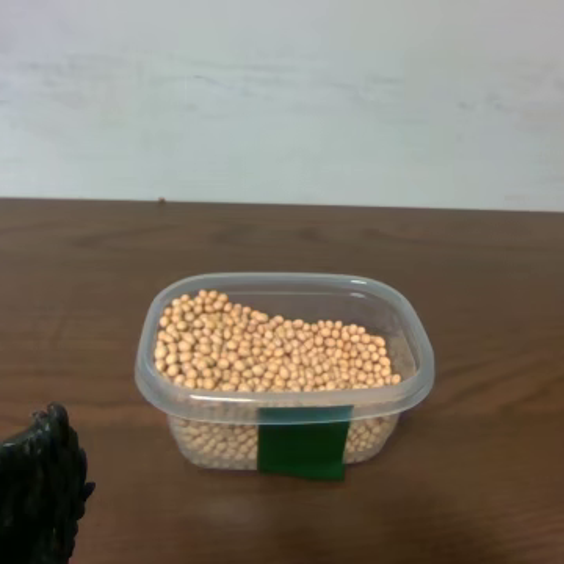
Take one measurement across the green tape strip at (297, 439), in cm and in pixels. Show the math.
Physical size ≈ 4.5 cm
Opposite edges: (258, 437), (344, 443)
Apparent size = √((344 - 258)² + (443 - 437)²) = 86 px
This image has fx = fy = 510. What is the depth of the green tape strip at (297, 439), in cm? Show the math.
Depth = focal length × physical size / apparent size = 510 × 4.5 / 86 = 26.7 cm
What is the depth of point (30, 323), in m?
0.381
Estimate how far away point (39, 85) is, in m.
0.507
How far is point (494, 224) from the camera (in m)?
0.630
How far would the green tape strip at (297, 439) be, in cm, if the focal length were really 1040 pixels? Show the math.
Depth = focal length × physical size / apparent size = 1040 × 4.5 / 86 = 54.4 cm
